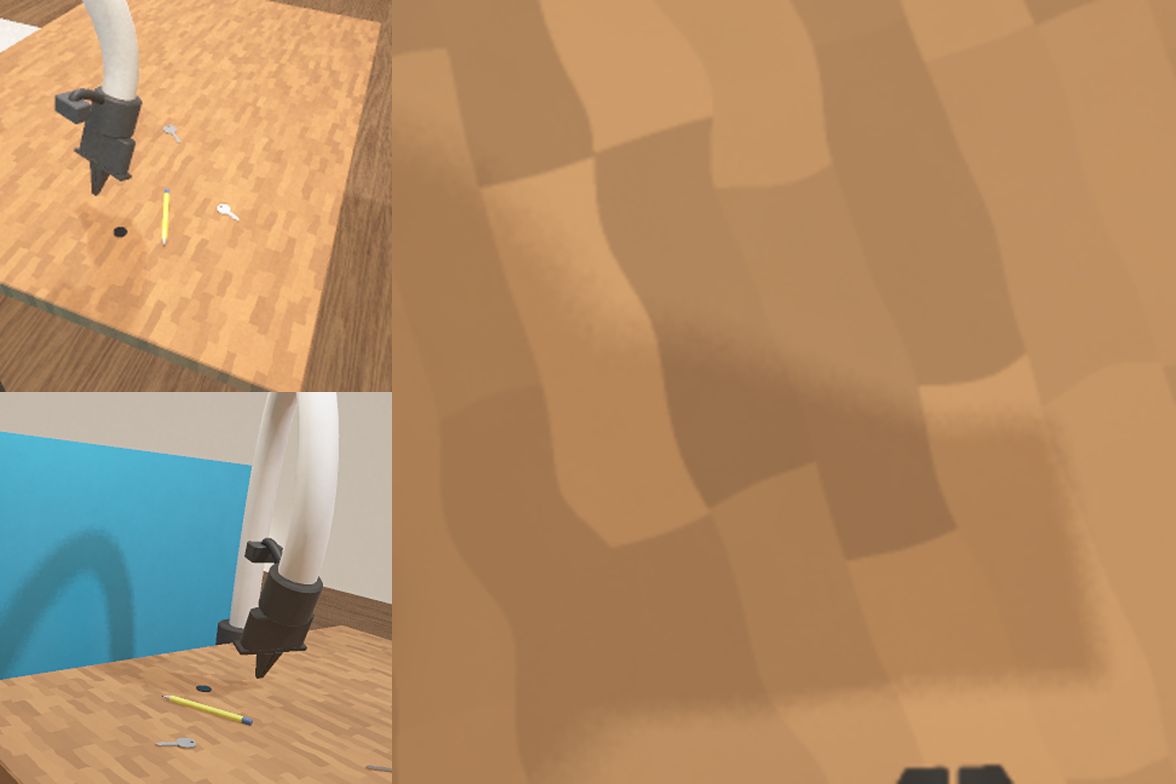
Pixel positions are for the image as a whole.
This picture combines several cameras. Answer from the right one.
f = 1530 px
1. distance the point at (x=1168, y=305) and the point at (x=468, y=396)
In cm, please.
roughly 8.1 centimetres
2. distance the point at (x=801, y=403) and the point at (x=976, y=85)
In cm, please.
roughly 4.3 centimetres
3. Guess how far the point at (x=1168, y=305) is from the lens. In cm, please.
roughly 17.4 centimetres
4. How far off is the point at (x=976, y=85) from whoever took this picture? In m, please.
roughly 0.178 metres
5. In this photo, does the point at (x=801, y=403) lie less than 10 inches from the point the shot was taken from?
yep
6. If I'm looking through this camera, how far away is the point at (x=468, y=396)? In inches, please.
roughly 7.1 inches
